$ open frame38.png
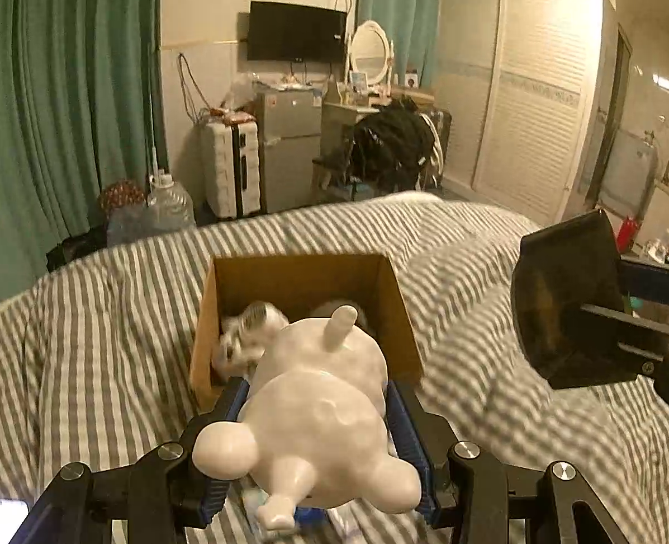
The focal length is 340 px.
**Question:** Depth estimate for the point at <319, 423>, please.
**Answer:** 2.9 inches.

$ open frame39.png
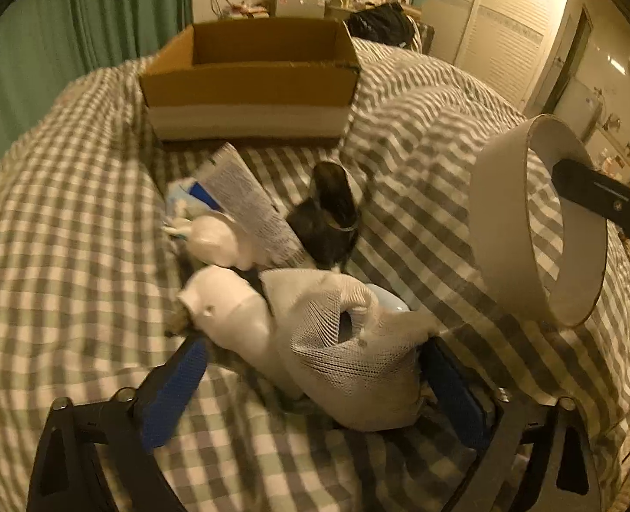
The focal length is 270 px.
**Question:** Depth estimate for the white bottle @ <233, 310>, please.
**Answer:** It's 5.8 inches away.

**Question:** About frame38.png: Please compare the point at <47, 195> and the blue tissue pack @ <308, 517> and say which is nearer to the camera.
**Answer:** I'd say the blue tissue pack @ <308, 517>.

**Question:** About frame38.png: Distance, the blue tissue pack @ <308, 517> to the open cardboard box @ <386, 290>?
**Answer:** Around 10.6 inches, point to point.

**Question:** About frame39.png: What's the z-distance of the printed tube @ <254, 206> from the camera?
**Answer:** Approximately 6.6 inches.

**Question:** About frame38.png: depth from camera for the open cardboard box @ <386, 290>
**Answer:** The open cardboard box @ <386, 290> sits about 16.3 inches away.

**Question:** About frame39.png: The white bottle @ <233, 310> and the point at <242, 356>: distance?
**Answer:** They're about 1.2 inches apart.

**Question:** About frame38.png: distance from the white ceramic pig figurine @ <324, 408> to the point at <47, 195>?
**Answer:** 91.0 inches or so.

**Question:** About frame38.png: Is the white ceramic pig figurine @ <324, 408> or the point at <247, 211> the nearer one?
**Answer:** The white ceramic pig figurine @ <324, 408> is closer to the camera.

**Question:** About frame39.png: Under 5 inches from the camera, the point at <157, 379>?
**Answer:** Yes

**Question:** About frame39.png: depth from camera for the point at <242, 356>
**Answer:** Around 5.9 inches.

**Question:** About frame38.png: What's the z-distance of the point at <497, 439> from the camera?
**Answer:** It's roughly 10.9 inches from the lens.

